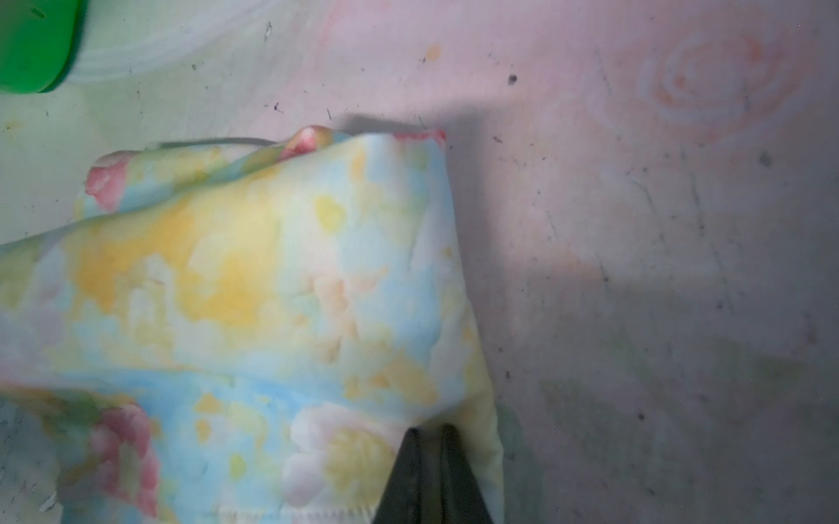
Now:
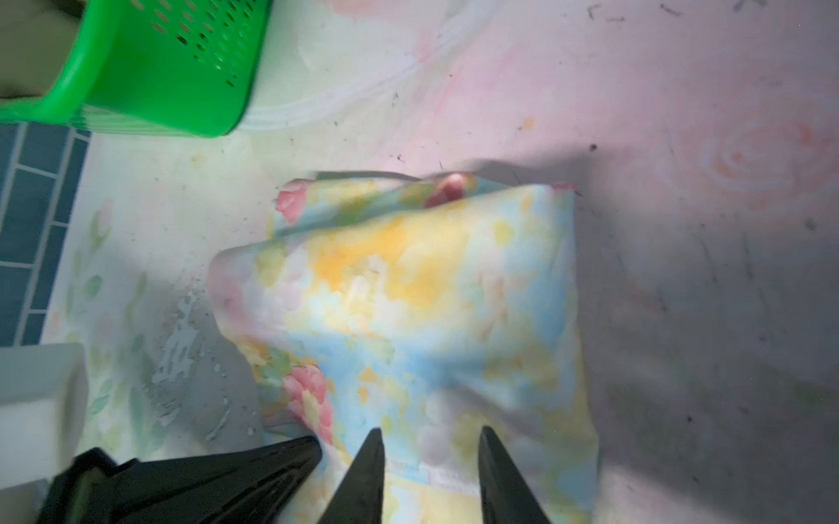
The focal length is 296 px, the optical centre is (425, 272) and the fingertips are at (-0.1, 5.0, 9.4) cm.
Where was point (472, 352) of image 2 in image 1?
[322, 375]
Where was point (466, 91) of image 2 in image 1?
[357, 15]
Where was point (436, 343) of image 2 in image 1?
[275, 368]
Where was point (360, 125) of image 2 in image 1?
[225, 68]
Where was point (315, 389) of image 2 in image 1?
[136, 437]
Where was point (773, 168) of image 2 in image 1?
[721, 93]
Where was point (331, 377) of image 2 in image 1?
[158, 415]
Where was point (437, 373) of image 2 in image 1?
[296, 393]
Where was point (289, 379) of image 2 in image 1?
[99, 430]
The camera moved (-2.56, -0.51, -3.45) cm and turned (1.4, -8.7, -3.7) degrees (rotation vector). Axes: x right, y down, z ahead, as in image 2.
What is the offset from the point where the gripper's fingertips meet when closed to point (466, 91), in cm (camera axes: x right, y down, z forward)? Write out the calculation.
Match in image 1: (357, 15)
Lens distortion: small
Corrected for the turn = (357, 15) rotated by (-1.4, 8.7, 3.7) degrees = (420, 30)
Parallax in y = 30 - 91 = -61 px
Pixels from centre = 30 - 272 = -242 px
Depth = (focal length * move down - pixels from centre * move ahead) / parallax = (296 * (-0.51) - (-242) * (-3.45)) / (-61) = (-150.96 - 834.9) / (-61) = -985.86 / (-61) = 16.2 cm
Right of the camera: about 2.2 cm
Down from the camera: about -9.3 cm
From the fingertips = (right, down, depth) - fingertips = (2.2, -9.3, 16.2) - (-0.1, 5.0, 9.4) = (2.3, -14.3, 6.8) cm
Would closing now pinch that exact spot? no
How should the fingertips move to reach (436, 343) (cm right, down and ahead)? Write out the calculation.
Match in image 1: (275, 368)
Lens distortion: small
Corrected for the turn = (275, 368) rotated by (-1.4, 8.7, 3.7) degrees = (321, 362)
Parallax in x = 321 - 436 = -115 px
Pixels from centre = 321 - 425 = -104 px
Depth = (focal length * move right - pixels from centre * move ahead) / parallax = (296 * (-2.56) - (-104) * (-3.45)) / (-115) = (-757.76 - 358.8) / (-115) = -1116.56 / (-115) = 9.7 cm
Right of the camera = (x - centre x) * depth / focal length = (436 - 425) * 9.7 / 296 = 0.4 cm
Down from the camera = (y - centre y) * depth / focal length = (343 - 272) * 9.7 / 296 = 2.3 cm
From the fingertips = (right, down, depth) - fingertips = (0.4, 2.3, 9.7) - (-0.1, 5.0, 9.4) = (0.5, -2.7, 0.3) cm
Would closing now pinch that exact spot? no
